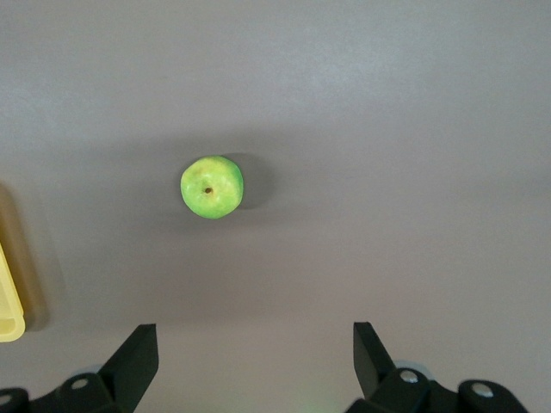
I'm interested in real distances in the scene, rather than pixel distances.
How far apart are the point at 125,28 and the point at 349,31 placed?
0.28m

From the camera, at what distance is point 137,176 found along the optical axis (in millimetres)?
475

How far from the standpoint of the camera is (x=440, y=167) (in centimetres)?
46.5

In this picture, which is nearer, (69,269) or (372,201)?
(372,201)

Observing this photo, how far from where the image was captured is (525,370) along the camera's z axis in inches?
22.46

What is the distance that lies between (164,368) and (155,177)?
0.34m

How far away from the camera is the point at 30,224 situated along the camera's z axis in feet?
1.63

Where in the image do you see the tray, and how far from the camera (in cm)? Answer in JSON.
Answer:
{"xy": [9, 301], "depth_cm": 50.2}

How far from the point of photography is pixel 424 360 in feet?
1.86

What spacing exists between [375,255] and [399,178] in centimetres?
12.3

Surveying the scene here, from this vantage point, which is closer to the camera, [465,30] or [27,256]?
[465,30]

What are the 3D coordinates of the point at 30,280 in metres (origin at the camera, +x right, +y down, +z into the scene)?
(-0.395, 0.117, 0.528)

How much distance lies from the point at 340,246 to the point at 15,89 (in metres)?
0.50

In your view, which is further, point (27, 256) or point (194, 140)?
point (27, 256)

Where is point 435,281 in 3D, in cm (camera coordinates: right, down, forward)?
(24.7, 11.6, 52.0)

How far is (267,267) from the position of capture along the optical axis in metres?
0.52

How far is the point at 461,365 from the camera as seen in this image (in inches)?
22.41

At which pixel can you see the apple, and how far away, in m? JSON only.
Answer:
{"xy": [213, 186], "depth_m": 0.410}

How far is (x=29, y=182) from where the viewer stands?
478 mm
